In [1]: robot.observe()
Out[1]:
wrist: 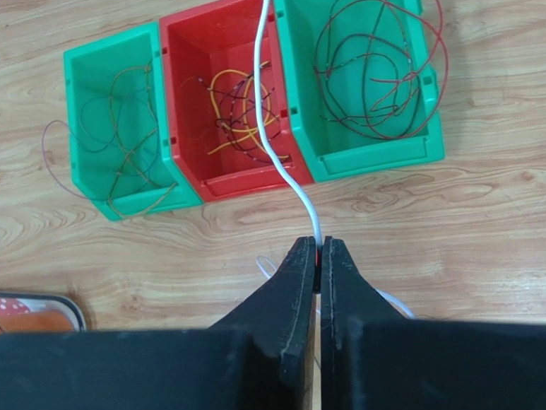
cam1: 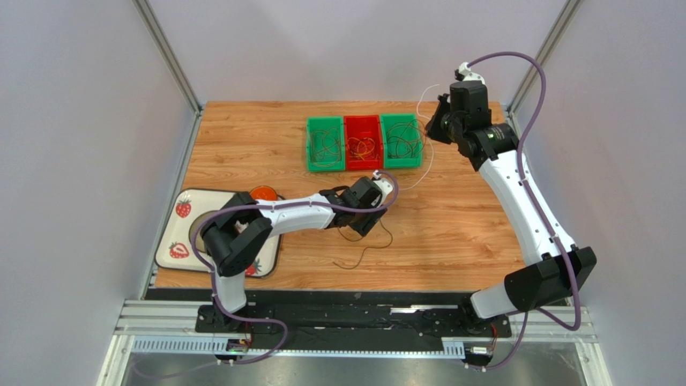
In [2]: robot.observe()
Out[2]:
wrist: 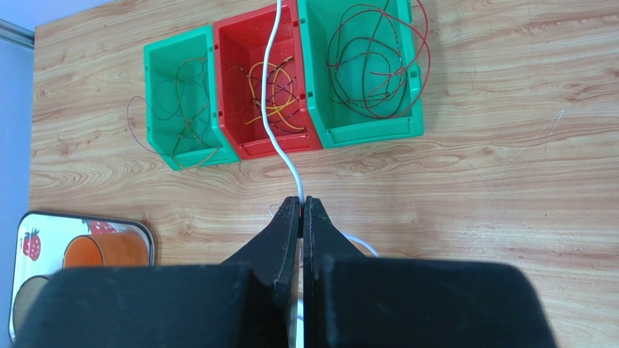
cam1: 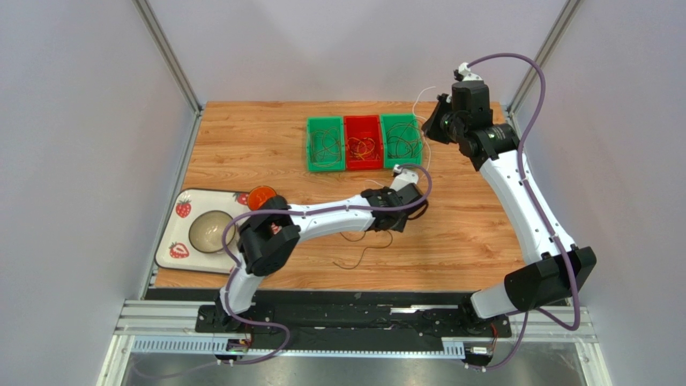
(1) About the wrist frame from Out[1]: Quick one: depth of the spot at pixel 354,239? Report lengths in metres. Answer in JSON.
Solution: {"answer_m": 0.439}
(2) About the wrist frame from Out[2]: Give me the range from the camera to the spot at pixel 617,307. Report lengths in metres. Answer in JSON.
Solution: {"answer_m": 0.341}
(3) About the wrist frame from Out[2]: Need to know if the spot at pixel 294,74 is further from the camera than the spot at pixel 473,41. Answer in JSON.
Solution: {"answer": true}
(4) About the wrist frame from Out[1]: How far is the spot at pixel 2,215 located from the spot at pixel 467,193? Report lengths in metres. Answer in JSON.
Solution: {"answer_m": 0.582}
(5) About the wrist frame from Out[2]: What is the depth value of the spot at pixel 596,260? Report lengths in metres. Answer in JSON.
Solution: {"answer_m": 0.348}
